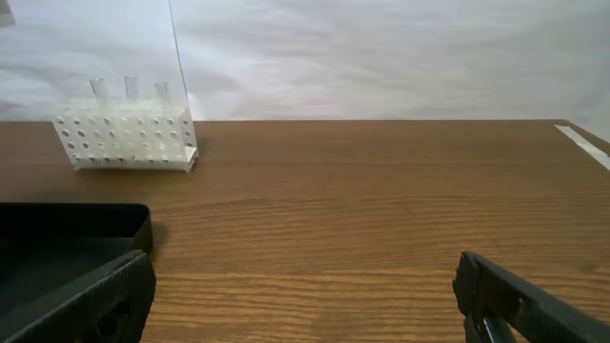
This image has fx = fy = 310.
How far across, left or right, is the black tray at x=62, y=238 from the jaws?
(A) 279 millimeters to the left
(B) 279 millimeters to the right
(A)

